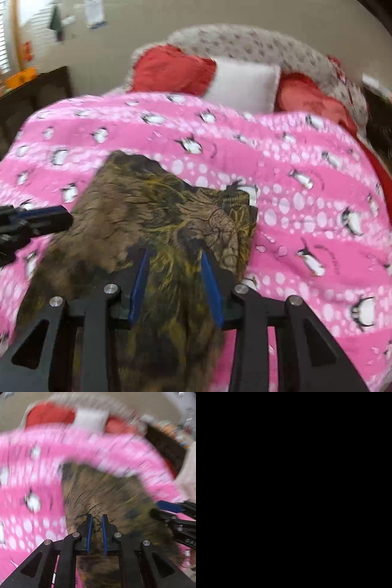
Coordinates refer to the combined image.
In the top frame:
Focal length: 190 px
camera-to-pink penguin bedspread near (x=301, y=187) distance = 26.9 cm.
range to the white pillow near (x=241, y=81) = 65.1 cm.
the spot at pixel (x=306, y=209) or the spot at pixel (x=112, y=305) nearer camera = The spot at pixel (x=112, y=305).
